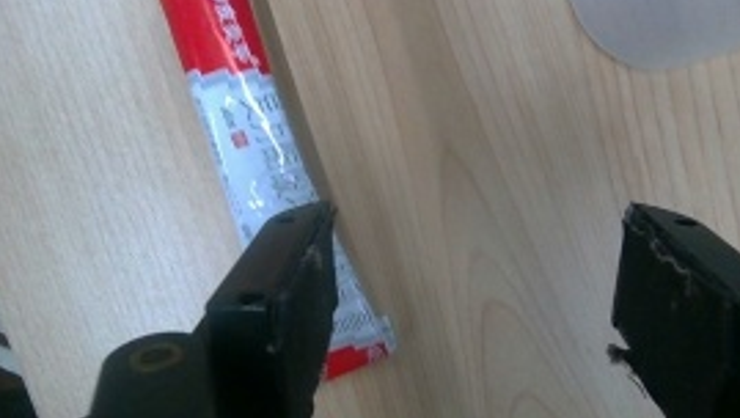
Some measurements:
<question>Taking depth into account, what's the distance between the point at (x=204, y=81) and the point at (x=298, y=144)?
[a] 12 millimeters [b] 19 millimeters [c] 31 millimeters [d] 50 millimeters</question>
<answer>c</answer>
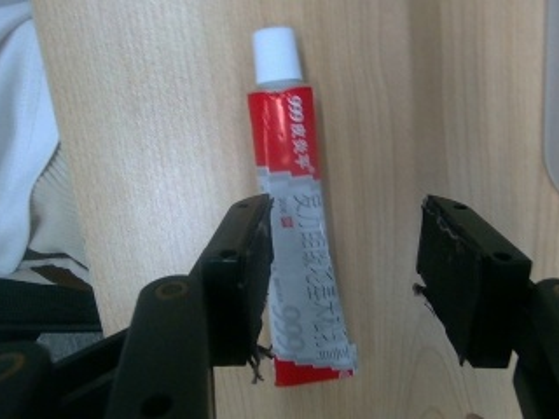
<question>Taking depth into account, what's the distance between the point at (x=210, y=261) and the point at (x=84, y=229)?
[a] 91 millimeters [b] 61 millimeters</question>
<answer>a</answer>
